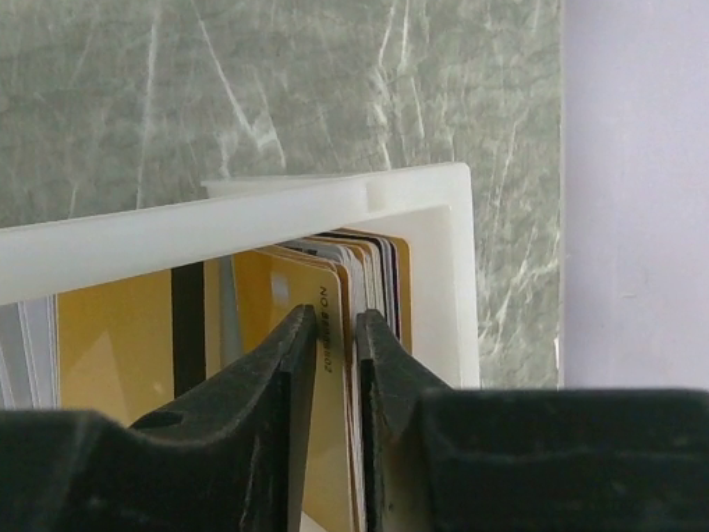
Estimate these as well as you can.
Operator: Next: depth of the point at (98, 67) minus depth of the point at (199, 425). Give it in millimetres.
Robot: about 82 millimeters
Operator: Which is further into the scene, the point at (109, 304) or the point at (656, 16)?
Robot: the point at (656, 16)
Operator: Is the point at (452, 152) less than 100 millimeters away from where the picture was taken?
Robot: no
Operator: Tell me the distance from the viewpoint to the point at (582, 160). Give it in millimetres.
Robot: about 380 millimeters
Operator: Compute the depth of the point at (241, 269) in camera coordinates. Give it in millimetres.
Robot: about 164 millimeters
Operator: How much distance lies between the point at (656, 16) and the point at (98, 67), point to point (millimetres)?
Robot: about 332 millimeters
